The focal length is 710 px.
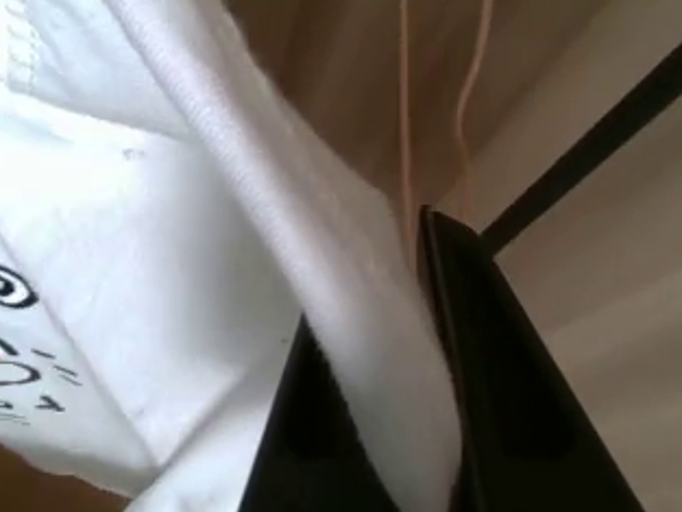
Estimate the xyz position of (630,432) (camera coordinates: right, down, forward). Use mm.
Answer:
(413, 252, 992)

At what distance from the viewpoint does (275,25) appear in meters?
0.801

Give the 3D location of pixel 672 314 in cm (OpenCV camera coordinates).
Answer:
(37.1, 6.6, 78.2)

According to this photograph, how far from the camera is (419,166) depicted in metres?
0.834

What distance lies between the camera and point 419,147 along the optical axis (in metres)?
0.812

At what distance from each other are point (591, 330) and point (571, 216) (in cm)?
18.6

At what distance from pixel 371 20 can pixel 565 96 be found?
21.0cm

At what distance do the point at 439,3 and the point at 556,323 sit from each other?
0.455 metres

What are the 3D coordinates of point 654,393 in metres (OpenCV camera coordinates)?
(0.404, 0.177, 0.896)

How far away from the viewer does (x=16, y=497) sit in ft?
3.504

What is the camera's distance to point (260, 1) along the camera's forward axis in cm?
78.8

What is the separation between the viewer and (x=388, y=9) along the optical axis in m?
0.692

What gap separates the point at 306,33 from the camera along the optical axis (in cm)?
78.0

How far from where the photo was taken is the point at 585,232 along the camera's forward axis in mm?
772

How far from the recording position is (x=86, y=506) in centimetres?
109.7
